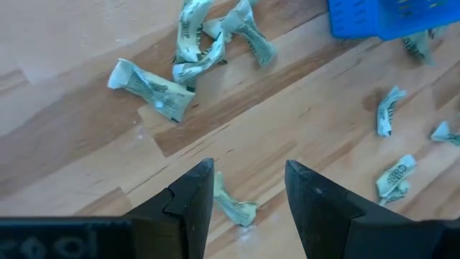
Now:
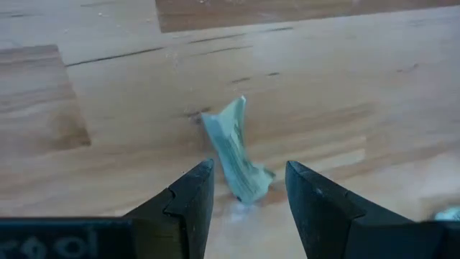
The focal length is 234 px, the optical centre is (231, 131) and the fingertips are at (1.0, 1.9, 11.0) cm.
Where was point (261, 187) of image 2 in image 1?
[251, 213]
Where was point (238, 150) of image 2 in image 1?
[228, 198]
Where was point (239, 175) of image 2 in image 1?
[235, 212]
